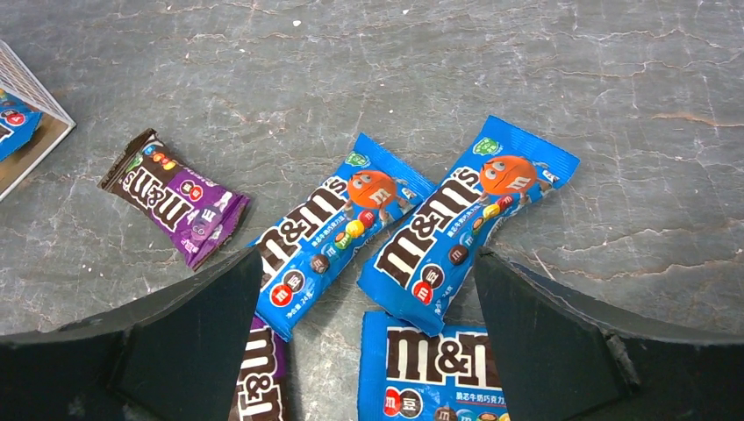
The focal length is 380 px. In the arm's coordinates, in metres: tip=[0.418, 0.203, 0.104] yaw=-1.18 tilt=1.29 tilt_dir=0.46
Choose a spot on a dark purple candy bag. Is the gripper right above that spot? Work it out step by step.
Dark purple candy bag: at (195, 210)
Going straight down, the gripper lands at: (395, 289)
Error right in the picture ≈ -0.141 m
Error up in the picture ≈ 0.061 m
Picture right, in the arm's axes = (cos(yaw), sin(yaw)) = (cos(-1.18), sin(-1.18)) = (0.381, -0.925)
Picture up, in the arm's axes = (-sin(yaw), cos(yaw)) = (0.925, 0.381)
Move = error right × picture right + error up × picture up = -0.141 × (0.381, -0.925) + 0.061 × (0.925, 0.381) = (0.003, 0.154) m
Target = tip + move = (0.418, 0.203) + (0.003, 0.154) = (0.421, 0.357) m
Distance to move = √(0.003² + 0.154²) = 0.154 m
Lined up (within 0.02 m)? 0.154 ≥ 0.02, so no
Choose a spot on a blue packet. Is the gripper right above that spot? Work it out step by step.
Blue packet: at (512, 167)
Going straight down, the gripper lands at: (395, 289)
Error right in the picture ≈ 0.073 m
Error up in the picture ≈ 0.069 m
Picture right, in the arm's axes = (cos(yaw), sin(yaw)) = (cos(-1.18), sin(-1.18)) = (0.381, -0.925)
Picture up, in the arm's axes = (-sin(yaw), cos(yaw)) = (0.925, 0.381)
Move = error right × picture right + error up × picture up = 0.073 × (0.381, -0.925) + 0.069 × (0.925, 0.381) = (0.092, -0.041) m
Target = tip + move = (0.418, 0.203) + (0.092, -0.041) = (0.510, 0.162) m
Distance to move = √(0.092² + (-0.041)²) = 0.101 m
Lined up (within 0.02 m)? 0.101 ≥ 0.02, so no
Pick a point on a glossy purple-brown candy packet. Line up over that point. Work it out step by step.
Glossy purple-brown candy packet: at (259, 398)
Going straight down, the gripper lands at: (395, 289)
Error right in the picture ≈ -0.077 m
Error up in the picture ≈ -0.057 m
Picture right, in the arm's axes = (cos(yaw), sin(yaw)) = (cos(-1.18), sin(-1.18)) = (0.381, -0.925)
Picture up, in the arm's axes = (-sin(yaw), cos(yaw)) = (0.925, 0.381)
Move = error right × picture right + error up × picture up = -0.077 × (0.381, -0.925) + (-0.057) × (0.925, 0.381) = (-0.082, 0.050) m
Target = tip + move = (0.418, 0.203) + (-0.082, 0.050) = (0.336, 0.253) m
Distance to move = √((-0.082)² + 0.050²) = 0.096 m
Lined up before moving (within 0.02 m)? 0.096 ≥ 0.02, so no
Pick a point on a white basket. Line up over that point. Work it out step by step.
White basket: at (19, 82)
Going straight down, the gripper lands at: (395, 289)
Error right in the picture ≈ -0.328 m
Error up in the picture ≈ 0.191 m
Picture right, in the arm's axes = (cos(yaw), sin(yaw)) = (cos(-1.18), sin(-1.18)) = (0.381, -0.925)
Picture up, in the arm's axes = (-sin(yaw), cos(yaw)) = (0.925, 0.381)
Move = error right × picture right + error up × picture up = -0.328 × (0.381, -0.925) + 0.191 × (0.925, 0.381) = (0.052, 0.376) m
Target = tip + move = (0.418, 0.203) + (0.052, 0.376) = (0.470, 0.579) m
Distance to move = √(0.052² + 0.376²) = 0.380 m
Lined up before moving (within 0.02 m)? 0.380 ≥ 0.02, so no
